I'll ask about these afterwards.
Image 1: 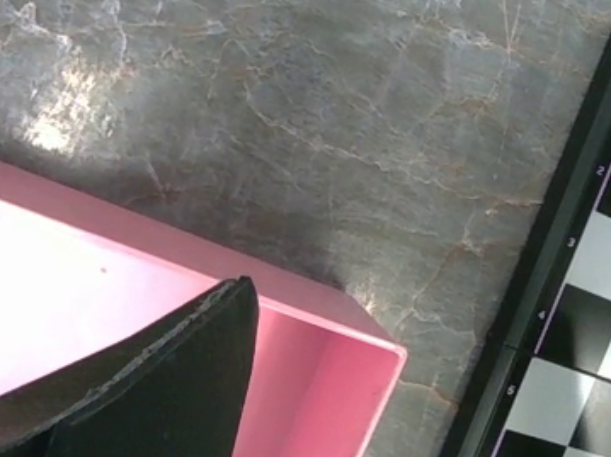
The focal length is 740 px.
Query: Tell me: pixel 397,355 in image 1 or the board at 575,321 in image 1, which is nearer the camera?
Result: pixel 397,355 in image 1
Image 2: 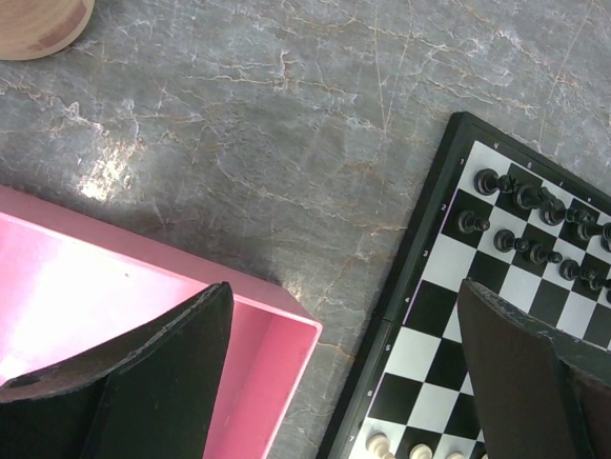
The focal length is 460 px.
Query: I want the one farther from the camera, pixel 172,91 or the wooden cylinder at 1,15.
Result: pixel 172,91
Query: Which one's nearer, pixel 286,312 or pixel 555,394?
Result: pixel 555,394
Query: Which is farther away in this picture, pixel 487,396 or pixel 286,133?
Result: pixel 286,133
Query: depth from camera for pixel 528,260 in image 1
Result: roughly 11.5 in
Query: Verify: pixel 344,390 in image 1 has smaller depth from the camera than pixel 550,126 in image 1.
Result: yes
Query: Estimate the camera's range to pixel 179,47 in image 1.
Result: roughly 10.4 in
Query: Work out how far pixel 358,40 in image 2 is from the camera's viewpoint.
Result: roughly 10.7 in
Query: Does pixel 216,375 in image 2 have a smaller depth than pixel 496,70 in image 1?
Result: yes
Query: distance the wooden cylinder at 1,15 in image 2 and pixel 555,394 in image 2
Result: roughly 8.0 in
